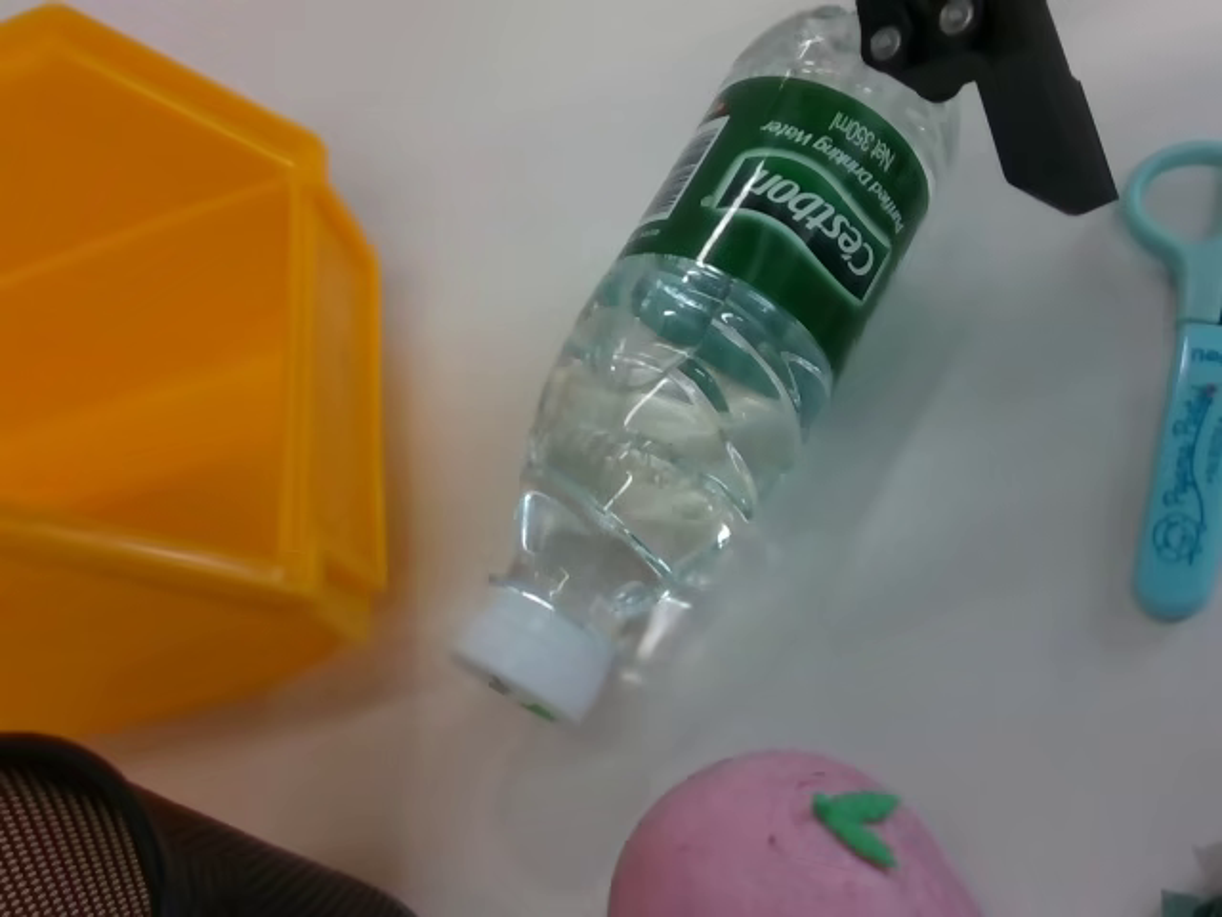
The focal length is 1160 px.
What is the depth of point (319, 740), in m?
0.294
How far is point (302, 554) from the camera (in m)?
0.241
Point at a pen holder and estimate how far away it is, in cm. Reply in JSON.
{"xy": [115, 841], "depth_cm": 18.0}
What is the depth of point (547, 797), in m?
0.268
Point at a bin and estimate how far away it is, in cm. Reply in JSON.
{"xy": [174, 440], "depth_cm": 35.7}
